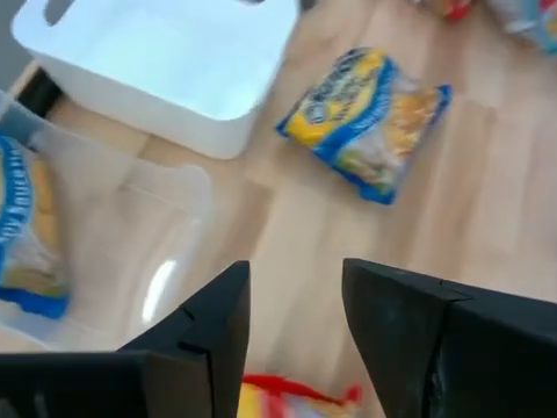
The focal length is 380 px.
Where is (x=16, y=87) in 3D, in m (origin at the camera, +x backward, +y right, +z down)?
(-0.345, -0.250, -0.116)

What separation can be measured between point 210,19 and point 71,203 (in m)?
0.22

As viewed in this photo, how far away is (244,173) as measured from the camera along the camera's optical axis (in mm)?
347

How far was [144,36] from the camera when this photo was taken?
1.251 ft

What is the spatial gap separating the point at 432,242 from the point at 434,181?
61mm

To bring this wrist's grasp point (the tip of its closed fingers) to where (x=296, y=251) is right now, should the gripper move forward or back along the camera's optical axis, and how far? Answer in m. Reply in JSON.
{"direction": "forward", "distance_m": 0.215}

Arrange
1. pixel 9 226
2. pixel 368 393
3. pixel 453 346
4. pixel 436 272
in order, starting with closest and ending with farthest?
1. pixel 453 346
2. pixel 9 226
3. pixel 368 393
4. pixel 436 272

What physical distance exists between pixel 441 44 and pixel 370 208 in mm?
224

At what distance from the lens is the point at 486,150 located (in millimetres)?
386

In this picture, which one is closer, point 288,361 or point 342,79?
point 288,361

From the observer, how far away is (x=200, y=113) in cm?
26.9

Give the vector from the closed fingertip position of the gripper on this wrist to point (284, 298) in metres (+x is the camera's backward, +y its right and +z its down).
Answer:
(-0.199, 0.000, 0.054)

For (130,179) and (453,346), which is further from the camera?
(130,179)

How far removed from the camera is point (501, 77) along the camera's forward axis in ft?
1.39

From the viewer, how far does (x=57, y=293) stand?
0.28m

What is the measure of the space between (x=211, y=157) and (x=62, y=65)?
138 millimetres

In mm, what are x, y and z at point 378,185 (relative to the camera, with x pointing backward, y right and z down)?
(-330, 86, -20)

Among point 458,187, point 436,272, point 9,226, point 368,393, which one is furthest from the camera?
point 458,187

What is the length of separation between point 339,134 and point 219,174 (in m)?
0.11

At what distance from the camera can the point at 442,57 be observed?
0.42 metres

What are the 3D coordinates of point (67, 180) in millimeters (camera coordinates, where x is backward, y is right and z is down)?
(-325, -187, -25)

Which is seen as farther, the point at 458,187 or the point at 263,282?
the point at 458,187

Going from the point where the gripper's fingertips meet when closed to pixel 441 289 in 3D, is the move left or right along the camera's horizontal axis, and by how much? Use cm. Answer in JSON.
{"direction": "right", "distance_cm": 2.5}

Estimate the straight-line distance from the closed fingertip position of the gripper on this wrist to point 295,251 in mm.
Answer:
216

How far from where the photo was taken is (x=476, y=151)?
384mm

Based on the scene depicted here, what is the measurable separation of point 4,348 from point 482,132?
0.47m

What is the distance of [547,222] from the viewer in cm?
36.4
